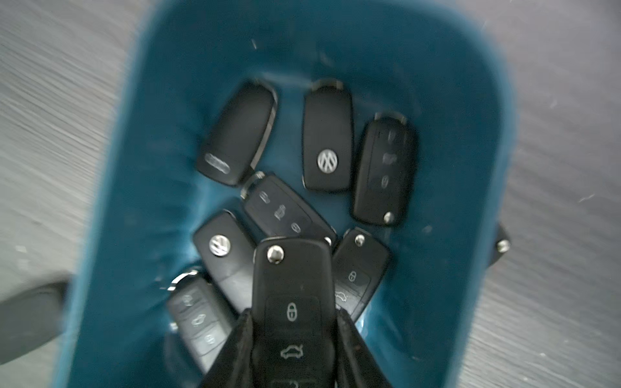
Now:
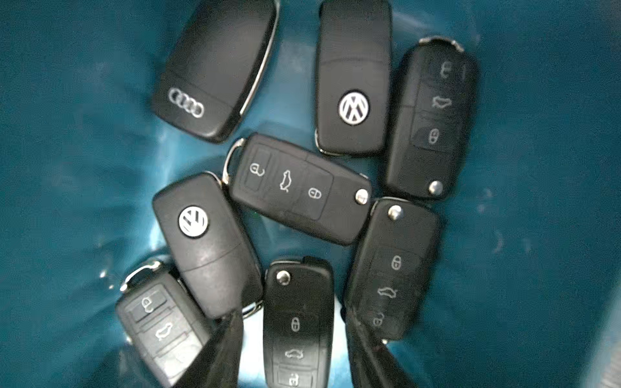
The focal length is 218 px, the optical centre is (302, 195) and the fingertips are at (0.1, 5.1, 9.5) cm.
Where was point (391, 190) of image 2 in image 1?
[357, 219]
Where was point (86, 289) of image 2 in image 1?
[145, 290]
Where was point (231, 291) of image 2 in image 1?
[245, 293]
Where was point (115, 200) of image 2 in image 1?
[167, 227]
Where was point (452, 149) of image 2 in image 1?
[399, 190]
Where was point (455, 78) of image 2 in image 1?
[398, 143]
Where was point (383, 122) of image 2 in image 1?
[348, 171]
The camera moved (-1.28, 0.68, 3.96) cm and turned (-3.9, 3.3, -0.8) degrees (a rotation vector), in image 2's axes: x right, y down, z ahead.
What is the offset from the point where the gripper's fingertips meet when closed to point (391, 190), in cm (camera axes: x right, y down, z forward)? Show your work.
Match in image 1: (357, 219)
Lens distortion: small
Without the rotation = (357, 219) rotated by (3.9, -3.3, 0.8) degrees = (343, 205)
Shift in x = 343 - 391 = -48 px
Pixels from centre = 343 - 302 = 41 px
Depth = (focal length × move right - pixels from centre × move ahead) / shift = (218 × (-1.28) - 41 × 3.96) / (-48) = (-279.04 - 162.36) / (-48) = -441.4 / (-48) = 9.2 cm
Right of the camera = (x - centre x) × depth / focal length = (391 - 302) × 9.2 / 218 = 3.8 cm
Down from the camera = (y - centre y) × depth / focal length = (190 - 195) × 9.2 / 218 = -0.2 cm
Offset = (right, down, depth) - fingertips = (3.8, -0.2, 9.2) - (0.1, 5.1, 9.5) = (3.7, -5.3, -0.3) cm
Between the fingers? no
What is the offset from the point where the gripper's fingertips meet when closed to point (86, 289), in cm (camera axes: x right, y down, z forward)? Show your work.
Match in image 1: (145, 290)
Lens distortion: small
Without the rotation = (145, 290) rotated by (3.9, -3.3, 0.8) degrees = (129, 274)
Shift in x = 129 - 86 = 43 px
Pixels from centre = 129 - 302 = -173 px
Depth = (focal length × move right - pixels from centre × move ahead) / shift = (218 × (-1.28) - (-173) × 3.96) / 43 = (-279.04 - (-685.08)) / 43 = 406.04 / 43 = 9.4 cm
Right of the camera ≈ -9.4 cm
Down from the camera ≈ 3.8 cm
Offset = (right, down, depth) - fingertips = (-9.4, 3.8, 9.4) - (0.1, 5.1, 9.5) = (-9.5, -1.3, -0.1) cm
Between the fingers? no
